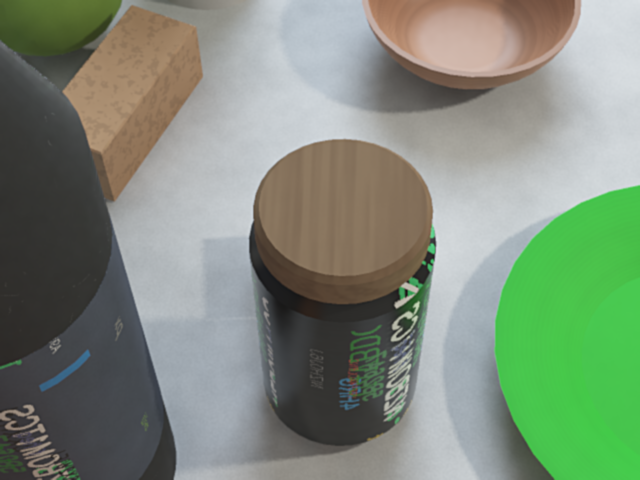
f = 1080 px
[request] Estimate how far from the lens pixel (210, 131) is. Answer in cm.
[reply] Approximately 51.0 cm
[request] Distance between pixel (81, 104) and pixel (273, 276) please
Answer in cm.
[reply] Approximately 17.6 cm
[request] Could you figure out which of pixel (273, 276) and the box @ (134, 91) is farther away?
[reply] The box @ (134, 91)
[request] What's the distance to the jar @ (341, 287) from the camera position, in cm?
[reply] Approximately 32.3 cm
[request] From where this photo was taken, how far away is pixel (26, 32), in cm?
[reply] Approximately 49.7 cm
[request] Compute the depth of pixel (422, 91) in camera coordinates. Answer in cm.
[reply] Approximately 52.4 cm
